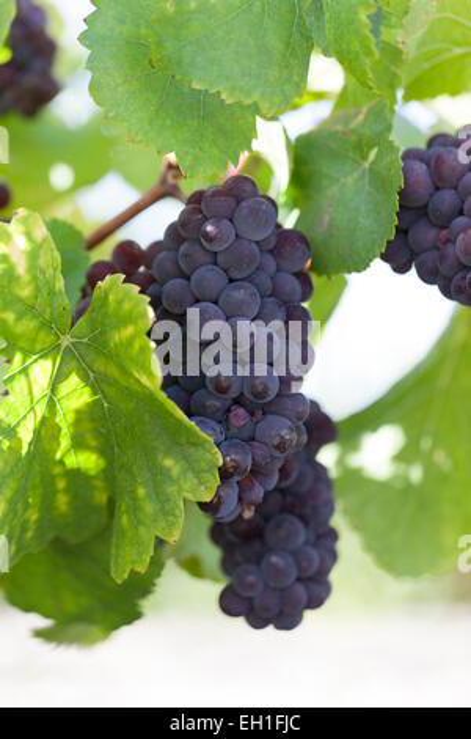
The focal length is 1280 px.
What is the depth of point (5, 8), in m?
0.495
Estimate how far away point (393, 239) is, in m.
0.481
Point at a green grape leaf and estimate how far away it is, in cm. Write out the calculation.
Pixel: (347, 187)
Endpoints: (338, 272), (357, 109)
Apparent size = sqrt((357 - 338)^2 + (272 - 109)^2) = 164 px
True size: about 6.3 cm
Depth = focal length * true size / apparent size = 1280 * 6.3 / 164 = 49.2 cm
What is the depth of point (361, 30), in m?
0.421
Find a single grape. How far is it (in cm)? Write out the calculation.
Pixel: (415, 184)
Endpoints: (415, 159), (415, 206)
Apparent size = 206 - 159 = 47 px
True size: about 1.7 cm
Depth = focal length * true size / apparent size = 1280 * 1.7 / 47 = 46.3 cm
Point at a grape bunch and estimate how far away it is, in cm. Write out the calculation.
Pixel: (233, 293)
Endpoints: (208, 189), (251, 513)
Apparent size = sqrt((251 - 208)^2 + (513 - 189)^2) = 327 px
True size: about 11.6 cm
Depth = focal length * true size / apparent size = 1280 * 11.6 / 327 = 45.4 cm
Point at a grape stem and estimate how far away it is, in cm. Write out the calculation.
Pixel: (142, 203)
Endpoints: (87, 247), (181, 172)
Apparent size = sqrt((181 - 87)^2 + (247 - 172)^2) = 120 px
True size: about 4.9 cm
Depth = focal length * true size / apparent size = 1280 * 4.9 / 120 = 52.3 cm
